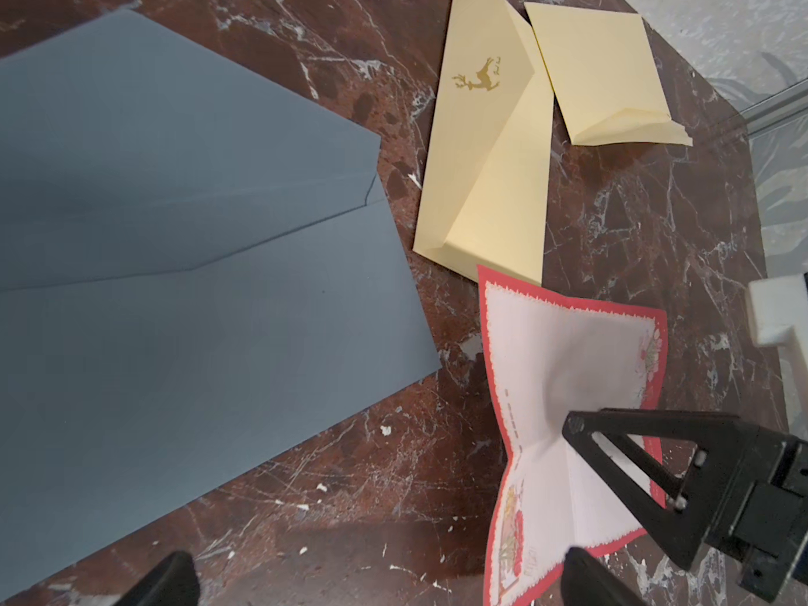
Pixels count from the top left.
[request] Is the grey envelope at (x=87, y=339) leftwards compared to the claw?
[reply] Yep.
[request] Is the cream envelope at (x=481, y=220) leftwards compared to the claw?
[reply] Nope.
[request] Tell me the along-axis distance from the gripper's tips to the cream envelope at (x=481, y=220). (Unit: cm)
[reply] Around 20.2 centimeters forward.
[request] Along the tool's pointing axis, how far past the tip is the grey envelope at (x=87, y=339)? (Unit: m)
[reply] Around 0.066 meters to go.
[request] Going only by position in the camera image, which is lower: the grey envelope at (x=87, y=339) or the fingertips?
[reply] In the camera image, the fingertips appear lower than the grey envelope at (x=87, y=339).
